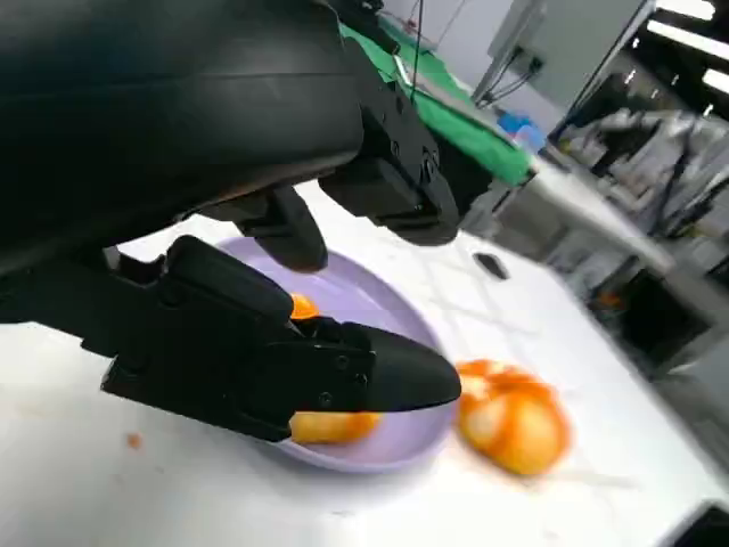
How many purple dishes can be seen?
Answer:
Just one
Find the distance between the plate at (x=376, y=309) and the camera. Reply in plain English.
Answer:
Approximately 0.39 m.
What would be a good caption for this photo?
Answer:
A black robot hand reaches over a purple dish on a white tabletop.
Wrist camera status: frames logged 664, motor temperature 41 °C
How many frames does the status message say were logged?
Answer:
The status message says 664 frames were logged.
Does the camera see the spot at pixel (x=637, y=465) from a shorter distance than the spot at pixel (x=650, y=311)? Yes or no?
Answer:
yes
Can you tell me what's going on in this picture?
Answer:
A black robotic hand is held over a light purple dish with orange and yellow items in it, on a white table in a cluttered workspace.
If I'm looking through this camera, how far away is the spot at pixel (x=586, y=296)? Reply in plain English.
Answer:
Depth: 2.51 m.
